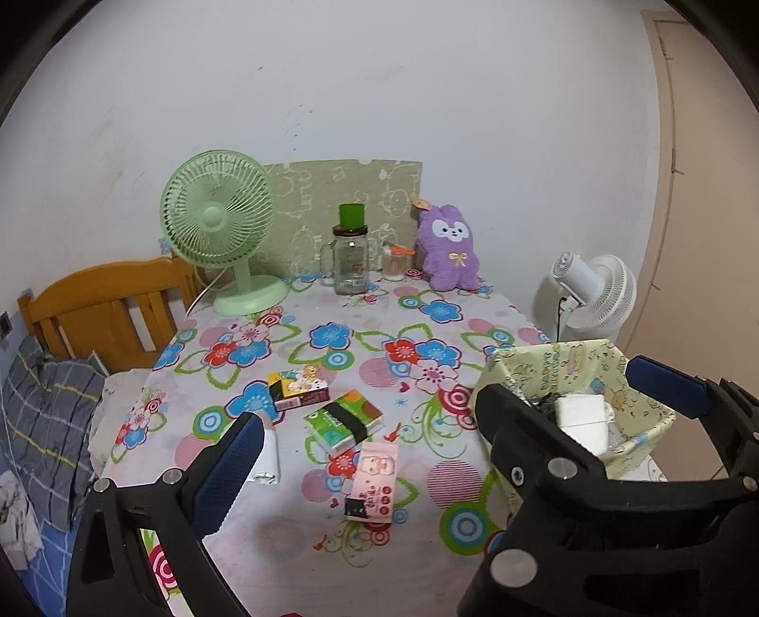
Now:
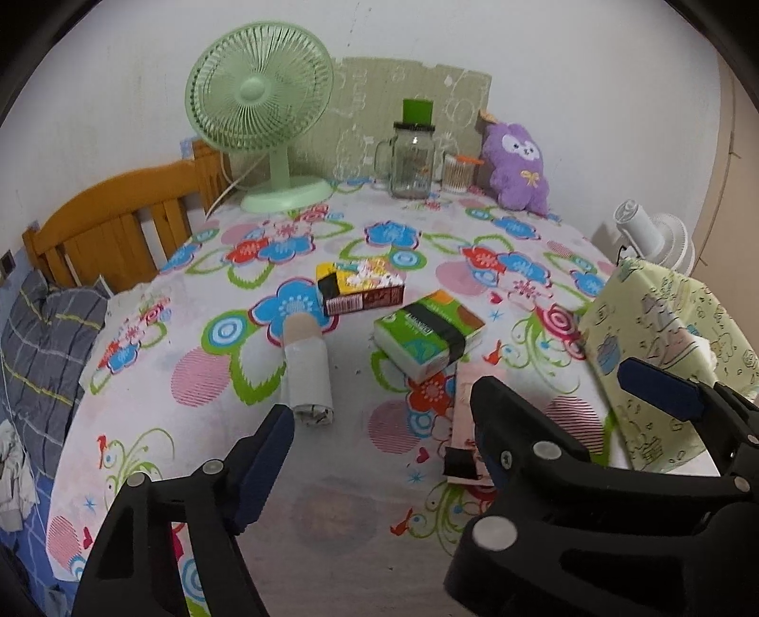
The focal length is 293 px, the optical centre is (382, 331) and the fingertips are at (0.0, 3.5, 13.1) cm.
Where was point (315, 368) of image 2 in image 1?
[266, 449]
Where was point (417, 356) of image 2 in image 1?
[329, 441]
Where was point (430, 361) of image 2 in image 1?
[338, 444]
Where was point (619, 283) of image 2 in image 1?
[488, 372]
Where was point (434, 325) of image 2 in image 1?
[343, 418]
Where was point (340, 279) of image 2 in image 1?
[284, 385]
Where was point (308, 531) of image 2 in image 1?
[264, 547]
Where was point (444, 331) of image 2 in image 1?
[350, 422]
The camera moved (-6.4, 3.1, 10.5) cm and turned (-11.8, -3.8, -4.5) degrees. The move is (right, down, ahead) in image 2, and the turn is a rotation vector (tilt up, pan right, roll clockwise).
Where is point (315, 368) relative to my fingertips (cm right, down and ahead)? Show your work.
Match in image 1: (266, 449)
Lens distortion: too large to triangulate
Depth: about 19.2 cm
Right of the camera = (x - centre x) * depth / focal length = (315 - 382) * 19.2 / 293 = -4.4 cm
Down from the camera = (y - centre y) * depth / focal length = (368 - 331) * 19.2 / 293 = 2.4 cm
Offset = (right, down, depth) - fingertips = (-4.4, 2.4, 19.2) - (0.0, 3.5, 13.1) = (-4.4, -1.1, 6.1) cm
Between the fingers? no
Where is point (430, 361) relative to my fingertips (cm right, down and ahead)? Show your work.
Match in image 1: (338, 444)
Lens distortion: too large to triangulate
Depth: about 19.2 cm
Right of the camera = (x - centre x) * depth / focal length = (430 - 382) * 19.2 / 293 = 3.1 cm
Down from the camera = (y - centre y) * depth / focal length = (361 - 331) * 19.2 / 293 = 2.0 cm
Offset = (right, down, depth) - fingertips = (3.1, 2.0, 19.2) - (0.0, 3.5, 13.1) = (3.1, -1.5, 6.1) cm
Between the fingers? no
